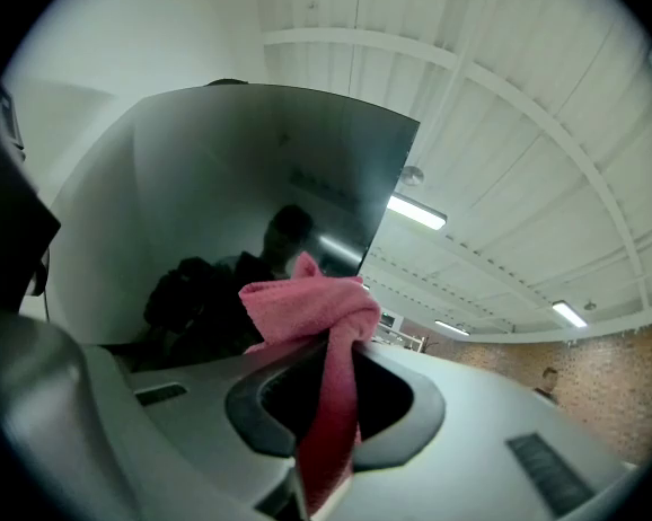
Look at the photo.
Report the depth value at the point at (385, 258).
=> 131.3 inches
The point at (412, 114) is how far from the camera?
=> 36.0 inches
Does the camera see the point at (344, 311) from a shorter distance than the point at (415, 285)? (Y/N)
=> Y
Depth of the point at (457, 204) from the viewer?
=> 54.3 inches
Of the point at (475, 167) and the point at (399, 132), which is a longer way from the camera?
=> the point at (475, 167)
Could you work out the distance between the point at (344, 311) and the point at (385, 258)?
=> 135.5 inches
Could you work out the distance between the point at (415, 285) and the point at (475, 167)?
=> 112.9 inches
